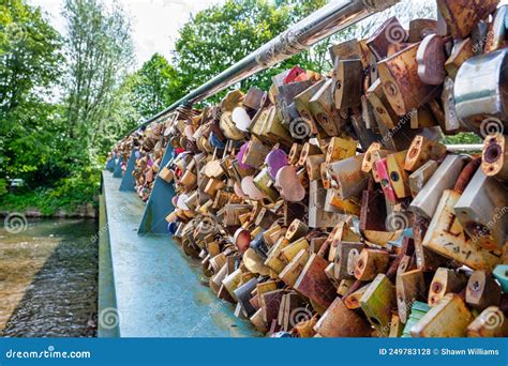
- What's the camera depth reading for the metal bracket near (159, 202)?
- approx. 4.91 m
